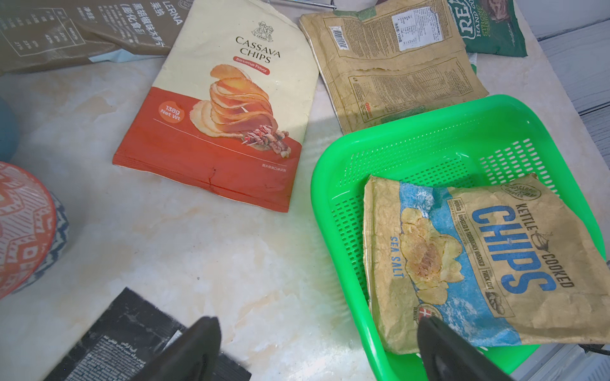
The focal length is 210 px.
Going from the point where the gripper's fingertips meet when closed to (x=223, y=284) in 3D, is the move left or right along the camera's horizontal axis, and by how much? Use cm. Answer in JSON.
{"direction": "left", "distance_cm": 10.0}

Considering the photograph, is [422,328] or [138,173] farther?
[138,173]

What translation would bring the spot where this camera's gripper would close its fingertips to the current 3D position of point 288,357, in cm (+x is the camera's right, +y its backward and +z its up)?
(-2.7, -14.7, -11.6)

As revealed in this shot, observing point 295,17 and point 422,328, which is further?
point 295,17

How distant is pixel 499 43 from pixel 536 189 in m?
0.369

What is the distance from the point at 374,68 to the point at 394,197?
206 millimetres

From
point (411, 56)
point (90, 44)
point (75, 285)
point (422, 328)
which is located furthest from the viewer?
point (411, 56)

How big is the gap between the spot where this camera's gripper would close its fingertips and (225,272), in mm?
182

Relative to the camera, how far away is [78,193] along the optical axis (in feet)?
0.744

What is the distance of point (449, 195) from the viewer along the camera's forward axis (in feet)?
1.022

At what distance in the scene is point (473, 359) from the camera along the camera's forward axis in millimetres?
65

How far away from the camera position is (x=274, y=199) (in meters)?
0.268

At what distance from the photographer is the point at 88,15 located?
0.812ft

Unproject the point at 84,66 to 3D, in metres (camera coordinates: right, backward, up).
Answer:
(-0.274, -0.257, 0.152)

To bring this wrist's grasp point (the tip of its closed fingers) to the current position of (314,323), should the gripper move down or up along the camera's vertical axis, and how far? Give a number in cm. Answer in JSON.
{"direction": "down", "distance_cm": 8.8}

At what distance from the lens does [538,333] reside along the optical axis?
0.220m

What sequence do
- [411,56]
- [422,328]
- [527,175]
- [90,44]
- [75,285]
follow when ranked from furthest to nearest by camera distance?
[411,56] > [527,175] > [90,44] > [75,285] > [422,328]

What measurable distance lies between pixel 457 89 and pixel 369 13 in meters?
0.200

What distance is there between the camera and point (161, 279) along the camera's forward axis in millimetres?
228

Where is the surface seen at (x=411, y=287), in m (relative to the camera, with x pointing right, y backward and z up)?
(0.123, -0.263, -0.099)

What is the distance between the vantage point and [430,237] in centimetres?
28.7

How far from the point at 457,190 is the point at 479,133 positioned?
0.358 ft

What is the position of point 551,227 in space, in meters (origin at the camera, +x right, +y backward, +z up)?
(0.303, -0.268, -0.031)

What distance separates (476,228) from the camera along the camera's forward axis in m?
0.287

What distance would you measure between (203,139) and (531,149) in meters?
0.459

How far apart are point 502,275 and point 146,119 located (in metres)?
0.451
